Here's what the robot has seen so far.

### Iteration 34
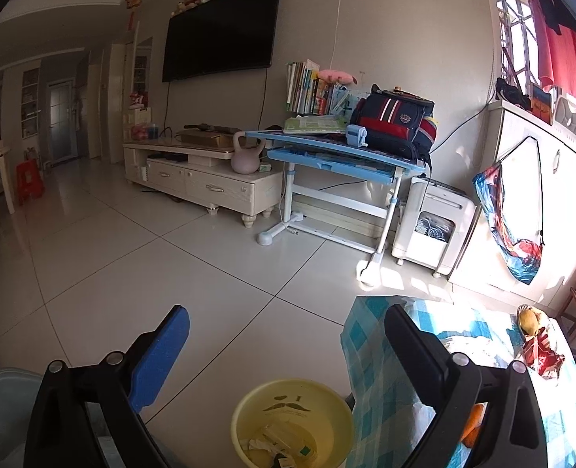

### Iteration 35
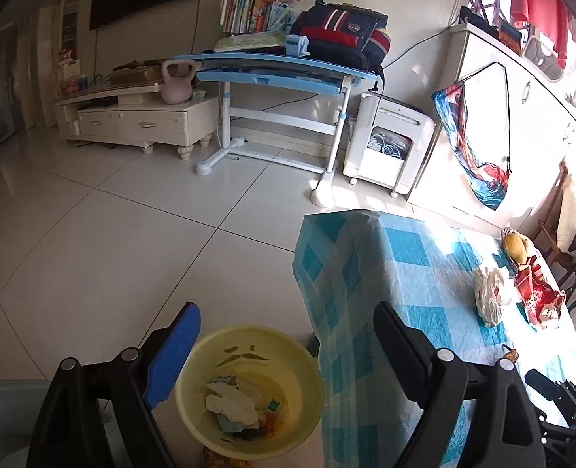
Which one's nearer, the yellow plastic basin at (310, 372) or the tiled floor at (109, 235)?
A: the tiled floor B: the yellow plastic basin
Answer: B
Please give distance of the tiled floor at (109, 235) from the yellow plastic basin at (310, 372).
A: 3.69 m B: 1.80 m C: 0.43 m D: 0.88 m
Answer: D
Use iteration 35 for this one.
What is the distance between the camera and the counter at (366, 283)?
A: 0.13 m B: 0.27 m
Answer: B
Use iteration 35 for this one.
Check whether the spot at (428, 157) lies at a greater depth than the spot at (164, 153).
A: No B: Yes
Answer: A
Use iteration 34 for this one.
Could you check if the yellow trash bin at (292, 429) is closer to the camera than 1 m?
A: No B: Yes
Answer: B
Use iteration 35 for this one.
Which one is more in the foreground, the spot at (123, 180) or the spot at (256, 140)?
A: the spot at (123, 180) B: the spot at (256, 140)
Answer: A
